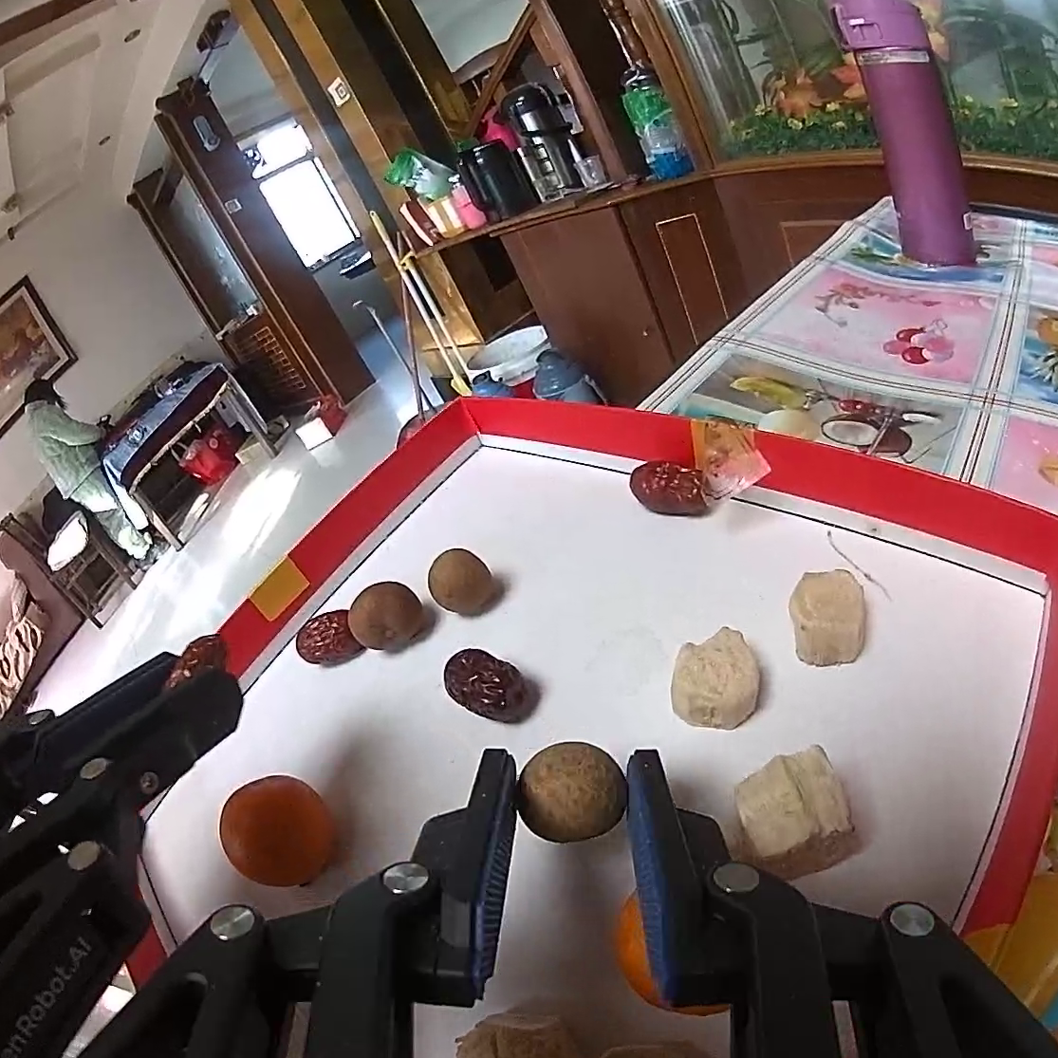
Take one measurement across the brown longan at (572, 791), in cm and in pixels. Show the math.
True size ≈ 2.1 cm
Opposite edges: (572, 741), (572, 843)
Apparent size = 843 - 741 = 102 px
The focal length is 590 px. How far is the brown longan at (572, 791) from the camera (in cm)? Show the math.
Distance = focal length * true size / apparent size = 590 * 2.1 / 102 = 12.1 cm
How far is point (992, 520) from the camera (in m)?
0.14
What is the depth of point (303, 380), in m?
3.26
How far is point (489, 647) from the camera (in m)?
0.19
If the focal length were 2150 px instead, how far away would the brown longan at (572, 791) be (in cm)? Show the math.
Distance = focal length * true size / apparent size = 2150 * 2.1 / 102 = 44.3 cm
